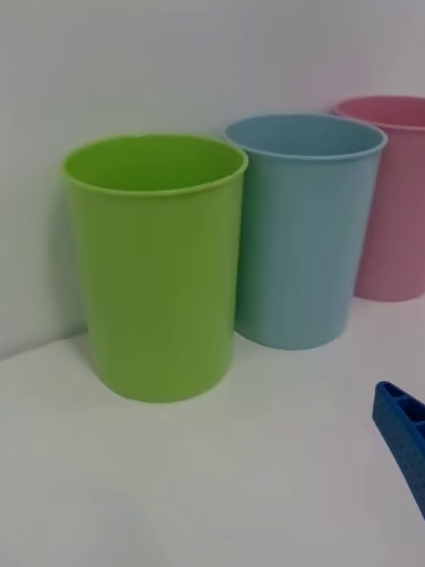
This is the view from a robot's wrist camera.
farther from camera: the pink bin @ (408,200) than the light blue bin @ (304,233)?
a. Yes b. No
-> a. Yes
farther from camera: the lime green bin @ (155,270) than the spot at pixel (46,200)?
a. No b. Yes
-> a. No
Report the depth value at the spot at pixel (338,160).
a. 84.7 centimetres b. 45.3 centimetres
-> b. 45.3 centimetres
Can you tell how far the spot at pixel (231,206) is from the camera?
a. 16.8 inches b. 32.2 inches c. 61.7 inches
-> a. 16.8 inches
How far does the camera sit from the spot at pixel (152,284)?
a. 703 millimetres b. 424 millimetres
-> b. 424 millimetres
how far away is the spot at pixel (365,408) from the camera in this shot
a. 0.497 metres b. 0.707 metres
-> a. 0.497 metres
